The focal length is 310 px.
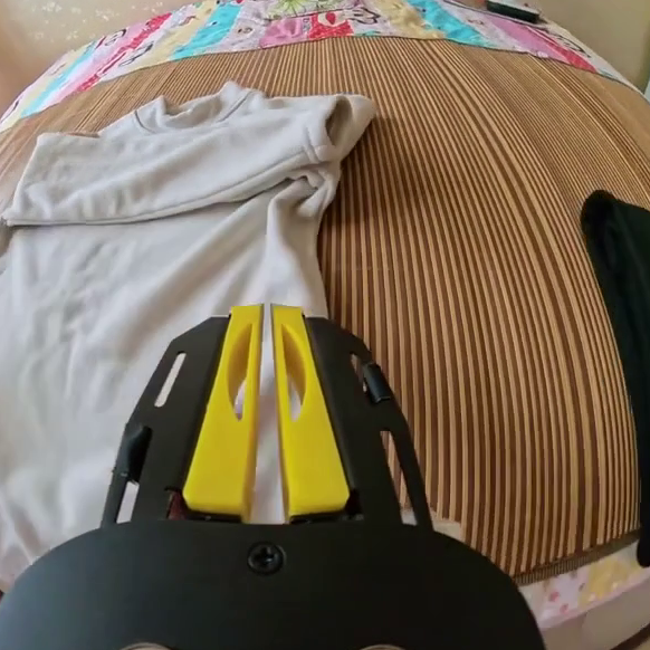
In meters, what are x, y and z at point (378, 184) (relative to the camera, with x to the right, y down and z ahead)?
(0.056, -0.136, 0.291)

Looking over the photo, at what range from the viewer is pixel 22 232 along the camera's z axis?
270 millimetres

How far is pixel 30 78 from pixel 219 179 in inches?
75.14

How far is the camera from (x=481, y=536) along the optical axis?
0.164 meters

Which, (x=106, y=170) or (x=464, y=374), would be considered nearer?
(x=464, y=374)

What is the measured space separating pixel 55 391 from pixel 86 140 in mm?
350

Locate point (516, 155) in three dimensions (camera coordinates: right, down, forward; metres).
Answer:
(0.239, -0.196, 0.315)

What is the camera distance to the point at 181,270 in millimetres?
237

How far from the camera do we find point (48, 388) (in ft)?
0.656

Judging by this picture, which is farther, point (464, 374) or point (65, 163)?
point (65, 163)

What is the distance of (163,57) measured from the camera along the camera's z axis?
530 mm

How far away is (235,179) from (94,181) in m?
0.195

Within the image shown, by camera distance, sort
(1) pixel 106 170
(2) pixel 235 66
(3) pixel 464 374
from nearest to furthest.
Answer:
(3) pixel 464 374, (1) pixel 106 170, (2) pixel 235 66

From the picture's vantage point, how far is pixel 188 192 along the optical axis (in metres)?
0.267

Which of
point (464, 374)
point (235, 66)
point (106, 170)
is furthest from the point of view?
point (235, 66)

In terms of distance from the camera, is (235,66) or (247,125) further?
(235,66)

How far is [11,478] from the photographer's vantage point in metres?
0.159

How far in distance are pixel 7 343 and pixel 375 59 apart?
67.1cm

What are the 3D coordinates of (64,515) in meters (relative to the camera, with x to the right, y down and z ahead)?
(-0.188, 0.149, 0.156)

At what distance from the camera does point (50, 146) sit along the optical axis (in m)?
0.287

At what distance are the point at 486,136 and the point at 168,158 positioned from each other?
1.239ft

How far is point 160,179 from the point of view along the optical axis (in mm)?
274

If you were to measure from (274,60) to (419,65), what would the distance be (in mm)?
260
